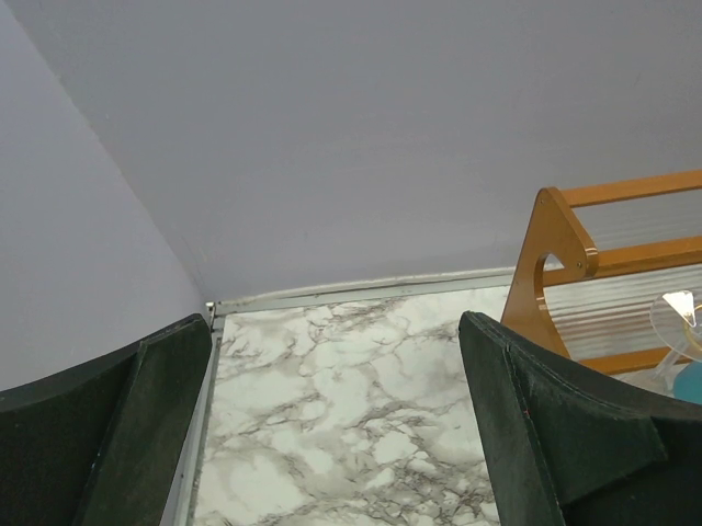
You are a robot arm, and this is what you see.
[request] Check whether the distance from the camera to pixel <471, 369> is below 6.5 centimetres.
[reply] No
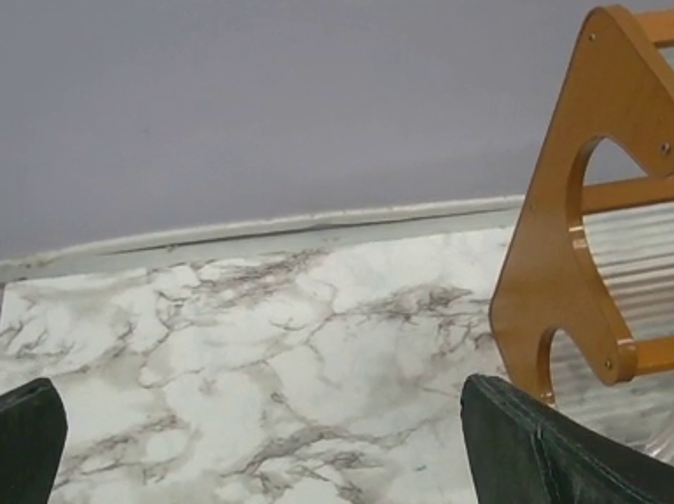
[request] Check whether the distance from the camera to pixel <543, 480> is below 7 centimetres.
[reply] No
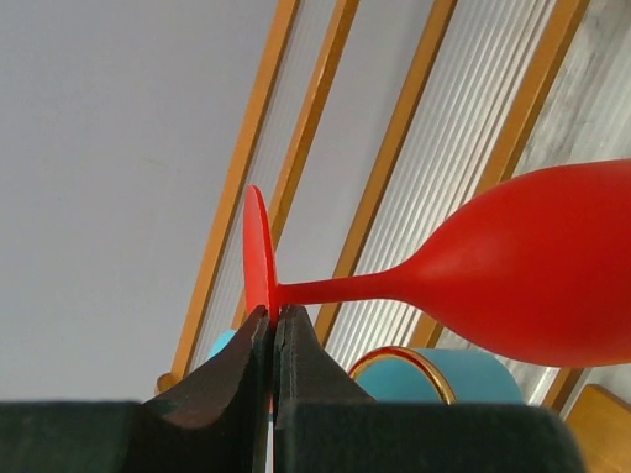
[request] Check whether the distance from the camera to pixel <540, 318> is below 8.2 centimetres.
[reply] No
